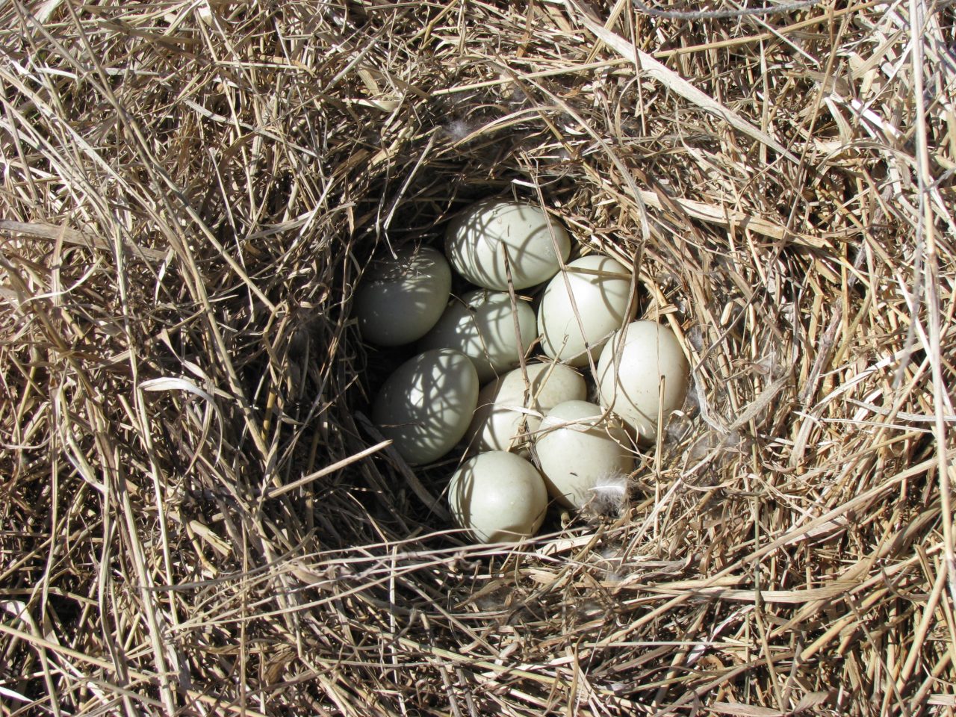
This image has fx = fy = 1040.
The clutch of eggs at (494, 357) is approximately 5 in in width.
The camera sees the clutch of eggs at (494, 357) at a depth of 18 in.
